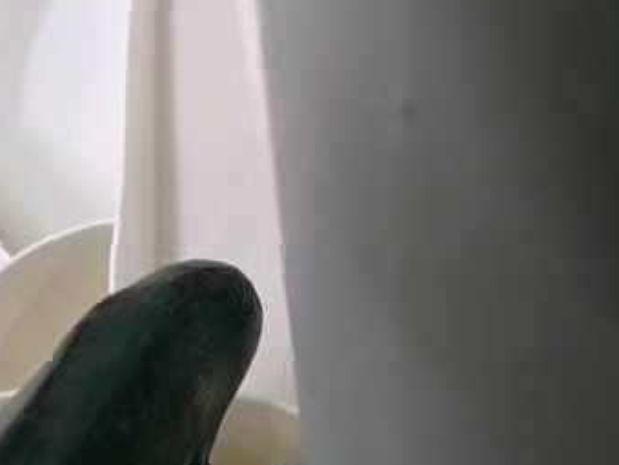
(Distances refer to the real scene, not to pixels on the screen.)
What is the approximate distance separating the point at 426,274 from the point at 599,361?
14 mm

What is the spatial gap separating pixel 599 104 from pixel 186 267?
0.067m

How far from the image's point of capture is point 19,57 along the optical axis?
0.250 m

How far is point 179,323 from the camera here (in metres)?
0.082

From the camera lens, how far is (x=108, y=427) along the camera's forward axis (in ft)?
0.212

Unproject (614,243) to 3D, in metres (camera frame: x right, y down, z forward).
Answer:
(0.019, 0.001, 0.043)

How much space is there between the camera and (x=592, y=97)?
0.039 meters

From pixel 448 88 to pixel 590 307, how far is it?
2.1 cm

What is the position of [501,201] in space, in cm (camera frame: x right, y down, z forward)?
(1.1, -0.2, 4.2)

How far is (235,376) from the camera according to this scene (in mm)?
92

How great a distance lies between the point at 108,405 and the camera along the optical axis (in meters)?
0.066

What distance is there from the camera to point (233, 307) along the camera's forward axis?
9.2 centimetres

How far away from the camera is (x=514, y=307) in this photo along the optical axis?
46 millimetres

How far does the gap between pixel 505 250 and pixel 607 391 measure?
0.014 m

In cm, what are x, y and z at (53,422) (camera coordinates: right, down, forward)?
(-2.1, 1.6, 6.4)

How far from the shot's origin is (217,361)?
85 mm
